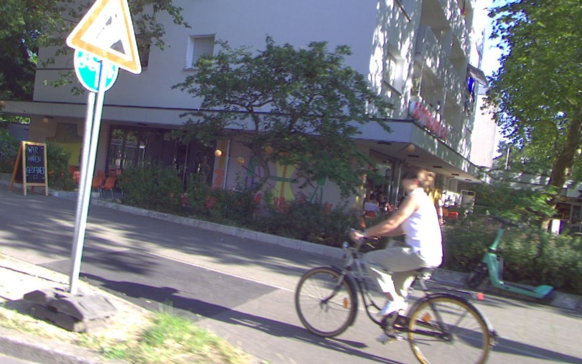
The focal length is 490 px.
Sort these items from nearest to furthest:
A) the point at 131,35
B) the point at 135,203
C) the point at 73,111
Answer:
the point at 131,35
the point at 135,203
the point at 73,111

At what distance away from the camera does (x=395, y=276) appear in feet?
14.3

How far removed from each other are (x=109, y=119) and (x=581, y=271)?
15.2 meters

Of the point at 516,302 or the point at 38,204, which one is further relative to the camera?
the point at 38,204

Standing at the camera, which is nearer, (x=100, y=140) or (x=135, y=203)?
(x=135, y=203)

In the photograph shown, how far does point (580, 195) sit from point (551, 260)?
34.8m

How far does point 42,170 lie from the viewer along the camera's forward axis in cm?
1254

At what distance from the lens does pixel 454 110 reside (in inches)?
1171

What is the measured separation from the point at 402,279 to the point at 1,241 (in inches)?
226

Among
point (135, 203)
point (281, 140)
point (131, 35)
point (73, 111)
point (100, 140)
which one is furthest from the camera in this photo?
point (100, 140)

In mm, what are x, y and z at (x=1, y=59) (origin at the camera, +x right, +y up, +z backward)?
(-18193, 7396, -28884)

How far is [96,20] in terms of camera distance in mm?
3973

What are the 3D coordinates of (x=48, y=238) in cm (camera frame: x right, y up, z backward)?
(-390, -87, -751)

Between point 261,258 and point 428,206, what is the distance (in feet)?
14.7

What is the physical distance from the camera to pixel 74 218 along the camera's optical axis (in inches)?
386

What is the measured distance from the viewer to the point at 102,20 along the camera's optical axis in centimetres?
407

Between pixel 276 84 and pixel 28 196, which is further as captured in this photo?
pixel 28 196

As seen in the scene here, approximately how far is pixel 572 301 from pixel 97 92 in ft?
23.9

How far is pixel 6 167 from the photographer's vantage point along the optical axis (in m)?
14.7

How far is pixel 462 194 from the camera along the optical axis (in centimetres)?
3324

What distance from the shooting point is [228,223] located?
420 inches

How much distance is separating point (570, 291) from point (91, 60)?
25.1 ft

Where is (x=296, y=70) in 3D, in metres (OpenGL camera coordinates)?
(0.09, 2.11, -9.69)
